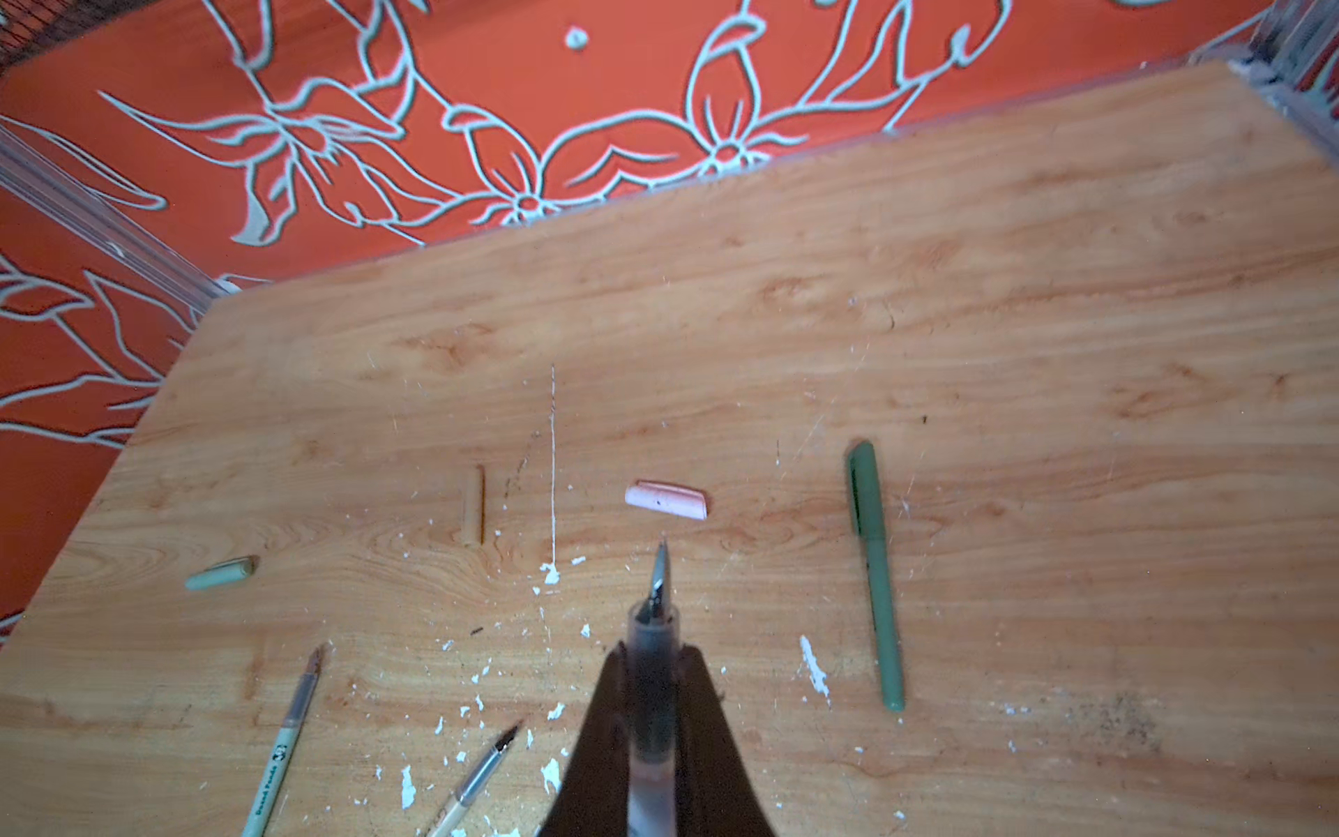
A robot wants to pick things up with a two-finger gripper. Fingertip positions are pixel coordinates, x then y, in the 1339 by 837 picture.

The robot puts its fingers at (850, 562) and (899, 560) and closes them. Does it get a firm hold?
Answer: Yes

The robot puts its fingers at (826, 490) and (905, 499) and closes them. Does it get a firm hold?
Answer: Yes

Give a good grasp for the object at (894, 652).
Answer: [[845, 563], [906, 564]]

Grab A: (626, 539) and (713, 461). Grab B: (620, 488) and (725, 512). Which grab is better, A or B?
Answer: B

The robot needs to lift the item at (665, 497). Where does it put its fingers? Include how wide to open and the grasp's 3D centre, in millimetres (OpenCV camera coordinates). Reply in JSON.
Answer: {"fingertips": [[615, 497], [727, 505]], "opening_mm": 81, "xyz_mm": [10, 63, 325]}

